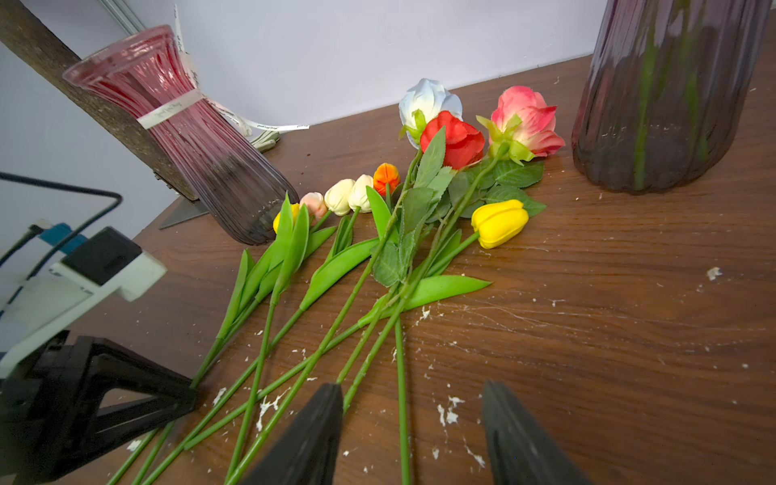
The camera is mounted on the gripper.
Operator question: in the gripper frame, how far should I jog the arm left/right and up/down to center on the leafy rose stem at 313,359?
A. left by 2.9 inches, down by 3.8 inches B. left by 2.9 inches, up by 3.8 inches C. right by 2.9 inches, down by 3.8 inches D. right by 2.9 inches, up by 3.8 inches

A

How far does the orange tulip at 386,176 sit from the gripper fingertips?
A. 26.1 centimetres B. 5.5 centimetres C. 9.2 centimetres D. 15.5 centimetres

A

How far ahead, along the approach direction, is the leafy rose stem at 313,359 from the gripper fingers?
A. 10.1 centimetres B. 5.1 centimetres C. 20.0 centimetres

A

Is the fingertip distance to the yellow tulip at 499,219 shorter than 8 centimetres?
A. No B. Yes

A

